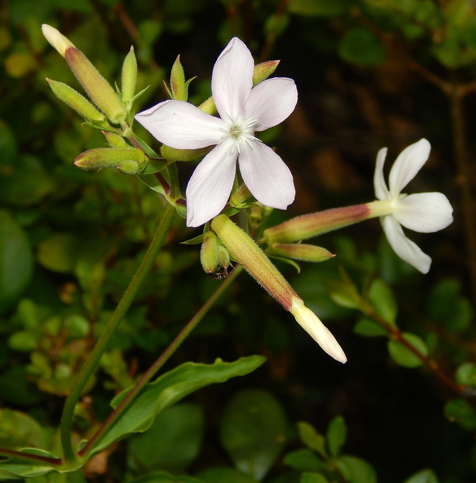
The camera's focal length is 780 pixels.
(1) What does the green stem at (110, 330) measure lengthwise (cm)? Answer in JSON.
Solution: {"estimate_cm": 4.5}
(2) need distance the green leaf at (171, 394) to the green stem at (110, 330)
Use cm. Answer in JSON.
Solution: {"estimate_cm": 1.7}
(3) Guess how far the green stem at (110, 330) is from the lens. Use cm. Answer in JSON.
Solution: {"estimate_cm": 12.7}
